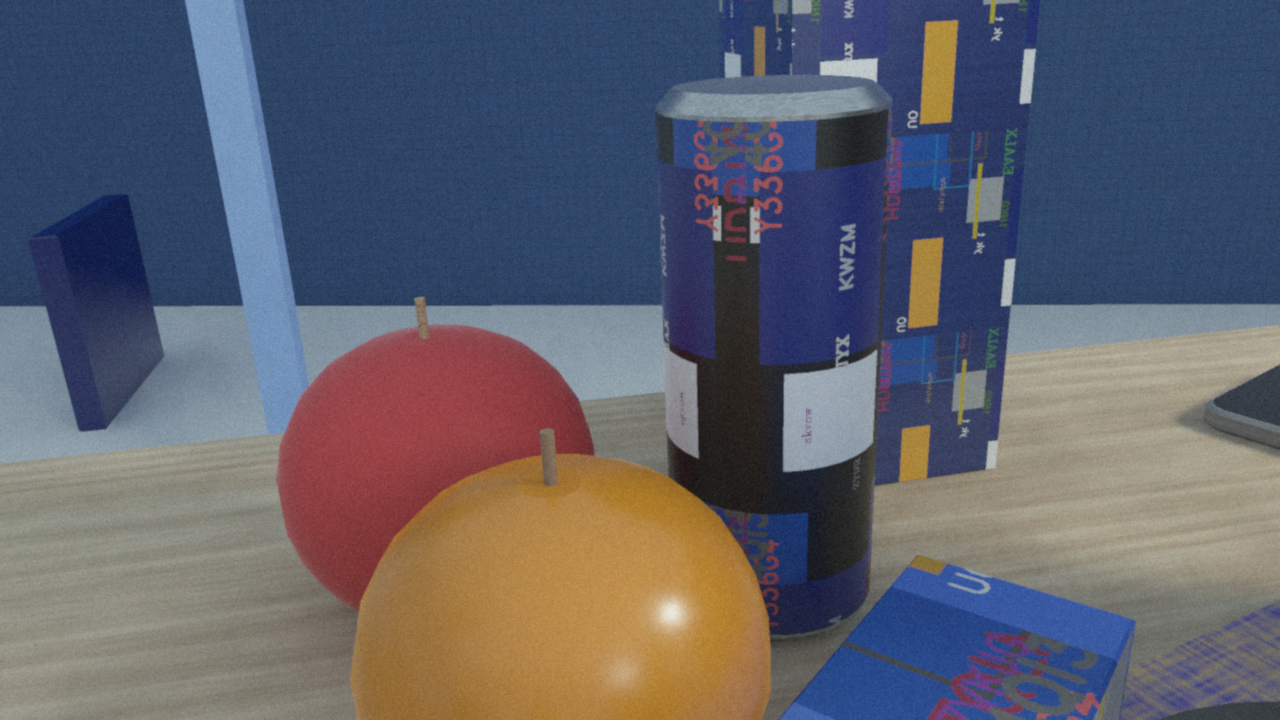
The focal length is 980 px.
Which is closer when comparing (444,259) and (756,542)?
(756,542)

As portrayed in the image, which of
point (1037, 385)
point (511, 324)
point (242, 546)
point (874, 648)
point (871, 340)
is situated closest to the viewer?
point (874, 648)

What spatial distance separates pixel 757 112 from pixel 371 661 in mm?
127

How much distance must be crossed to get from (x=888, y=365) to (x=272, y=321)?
1.21 meters

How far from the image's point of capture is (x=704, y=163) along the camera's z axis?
20.7 centimetres

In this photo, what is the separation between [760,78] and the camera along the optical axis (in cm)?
23.5

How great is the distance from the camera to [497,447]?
8.94 inches

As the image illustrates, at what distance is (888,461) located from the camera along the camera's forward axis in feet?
1.05

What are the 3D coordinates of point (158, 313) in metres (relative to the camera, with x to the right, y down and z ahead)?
(-1.307, -0.126, 2.670)

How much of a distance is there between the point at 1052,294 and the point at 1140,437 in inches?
88.09

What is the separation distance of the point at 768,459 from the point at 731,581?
5.7 cm

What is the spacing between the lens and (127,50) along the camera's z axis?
8.161 feet

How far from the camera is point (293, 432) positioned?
23.8 cm

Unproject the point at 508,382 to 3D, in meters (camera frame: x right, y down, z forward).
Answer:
(-0.032, 0.005, 0.237)

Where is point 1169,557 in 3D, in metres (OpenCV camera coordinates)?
(0.149, 0.055, 0.276)

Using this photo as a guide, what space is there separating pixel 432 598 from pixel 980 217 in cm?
20.9

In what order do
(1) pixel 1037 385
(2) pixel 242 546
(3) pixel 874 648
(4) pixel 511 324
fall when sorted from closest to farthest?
(3) pixel 874 648 → (2) pixel 242 546 → (1) pixel 1037 385 → (4) pixel 511 324

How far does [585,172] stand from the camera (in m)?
2.45

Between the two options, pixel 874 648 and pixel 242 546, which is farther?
pixel 242 546

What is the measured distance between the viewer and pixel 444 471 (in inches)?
8.72

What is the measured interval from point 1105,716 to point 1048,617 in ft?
0.07

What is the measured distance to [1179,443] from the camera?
1.121 ft
